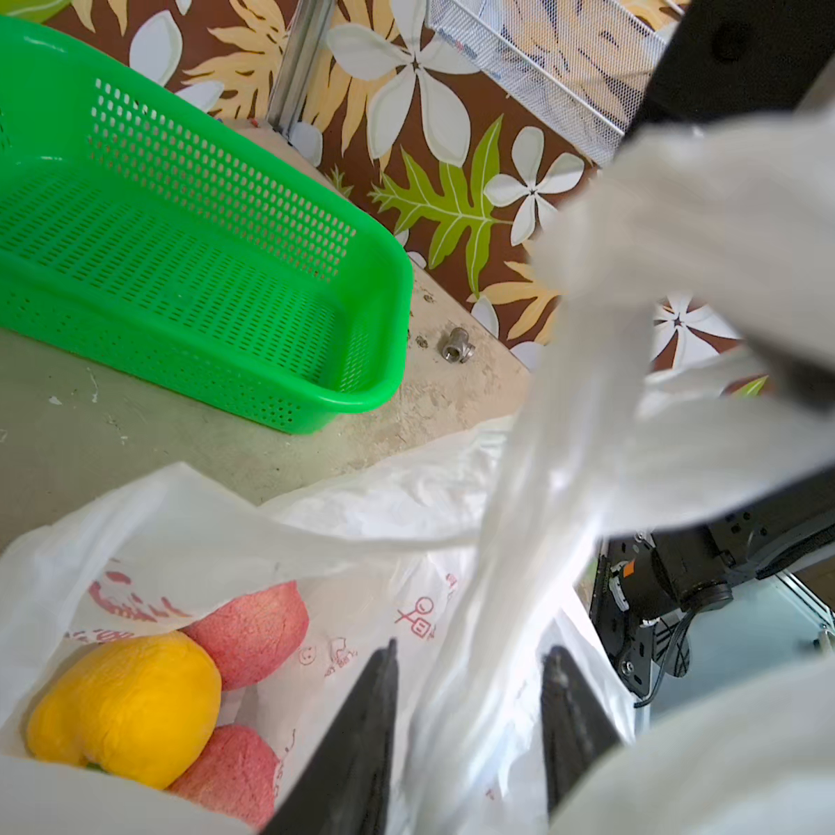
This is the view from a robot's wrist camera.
Is the yellow fruit at <126, 705> leftwards compared to the claw?
Answer:
yes
As seen by the hand camera, should the hand move up or down to line up on the yellow fruit at <126, 705>?
Answer:
down
